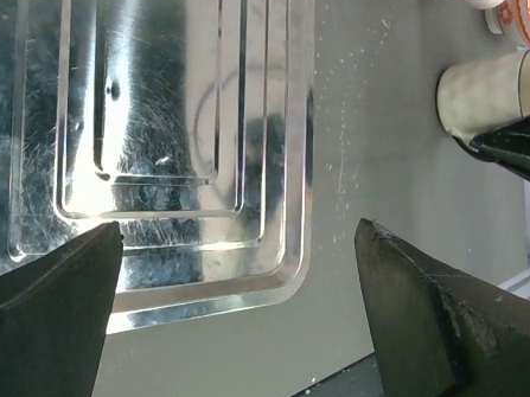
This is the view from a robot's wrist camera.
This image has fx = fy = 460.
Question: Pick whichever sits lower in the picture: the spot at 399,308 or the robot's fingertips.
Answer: the spot at 399,308

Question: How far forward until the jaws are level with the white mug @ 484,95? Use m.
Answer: 0.281

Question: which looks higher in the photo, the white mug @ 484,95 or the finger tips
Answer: the white mug @ 484,95

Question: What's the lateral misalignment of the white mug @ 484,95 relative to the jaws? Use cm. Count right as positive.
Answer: 25.0

